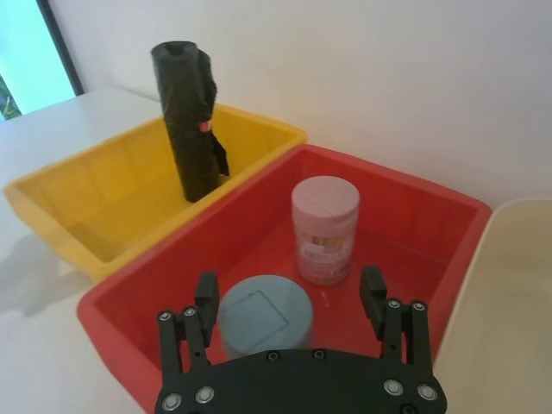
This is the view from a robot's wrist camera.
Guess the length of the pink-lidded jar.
About 8.8 centimeters.
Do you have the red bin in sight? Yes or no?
Yes.
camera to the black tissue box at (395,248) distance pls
Can't see any black tissue box.
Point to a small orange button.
Not in frame.
